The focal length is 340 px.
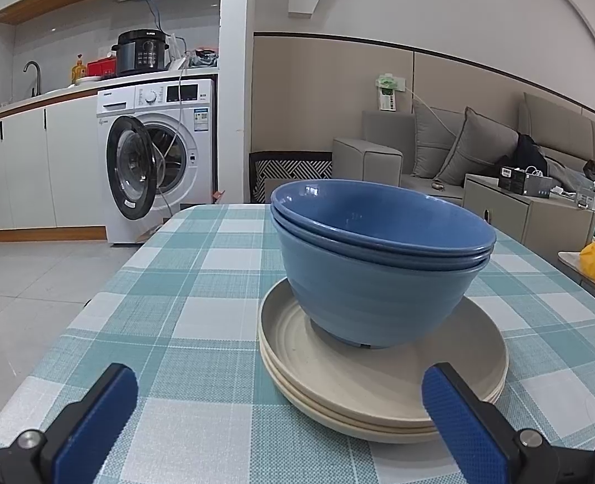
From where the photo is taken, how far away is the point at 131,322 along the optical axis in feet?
0.980

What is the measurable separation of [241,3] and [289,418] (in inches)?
68.39

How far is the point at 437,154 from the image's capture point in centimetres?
185.3

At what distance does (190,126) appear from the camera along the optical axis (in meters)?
1.514

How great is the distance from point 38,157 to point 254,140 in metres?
1.387

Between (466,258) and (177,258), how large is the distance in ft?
1.243

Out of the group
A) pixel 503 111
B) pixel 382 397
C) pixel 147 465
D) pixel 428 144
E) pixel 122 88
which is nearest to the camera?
pixel 147 465

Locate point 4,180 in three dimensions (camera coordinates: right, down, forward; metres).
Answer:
(-1.885, -0.444, 1.573)

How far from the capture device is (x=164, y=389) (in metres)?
0.221

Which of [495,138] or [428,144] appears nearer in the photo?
[495,138]

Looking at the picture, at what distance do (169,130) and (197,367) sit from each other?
1506 millimetres

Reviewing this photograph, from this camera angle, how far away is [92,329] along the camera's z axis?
0.911 feet

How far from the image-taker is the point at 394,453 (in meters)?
0.179

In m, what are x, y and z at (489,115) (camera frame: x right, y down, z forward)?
(1.408, -0.942, 2.094)

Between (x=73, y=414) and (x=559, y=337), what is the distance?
0.428 meters

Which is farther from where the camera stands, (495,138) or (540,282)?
(495,138)

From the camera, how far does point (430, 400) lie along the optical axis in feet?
0.332

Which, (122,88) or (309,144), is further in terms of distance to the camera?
(309,144)

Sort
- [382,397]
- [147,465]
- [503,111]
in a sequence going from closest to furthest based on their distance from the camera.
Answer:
[147,465], [382,397], [503,111]

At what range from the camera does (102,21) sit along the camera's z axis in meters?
1.741

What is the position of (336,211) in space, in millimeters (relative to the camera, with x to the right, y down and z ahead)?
(37, -28, 316)

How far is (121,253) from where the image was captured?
160.3 cm

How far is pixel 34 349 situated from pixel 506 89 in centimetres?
311.5
